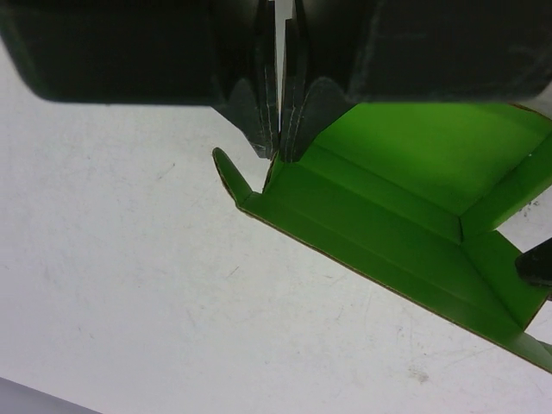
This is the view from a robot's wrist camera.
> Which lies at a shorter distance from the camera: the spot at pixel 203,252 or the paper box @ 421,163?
the paper box @ 421,163
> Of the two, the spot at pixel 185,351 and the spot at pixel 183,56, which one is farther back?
The spot at pixel 185,351, by depth.
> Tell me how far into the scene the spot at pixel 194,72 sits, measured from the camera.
The spot at pixel 194,72 sits about 1.2 inches away.
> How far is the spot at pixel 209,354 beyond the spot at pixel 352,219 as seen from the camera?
7.7 inches farther.
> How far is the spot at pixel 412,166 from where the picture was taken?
About 8.0 inches from the camera.
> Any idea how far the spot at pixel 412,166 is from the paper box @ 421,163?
0.2 inches or so.
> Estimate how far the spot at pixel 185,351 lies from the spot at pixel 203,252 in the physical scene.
The distance is about 5.5 inches.
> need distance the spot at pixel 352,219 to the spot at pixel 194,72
Somewhere around 5.2 inches.
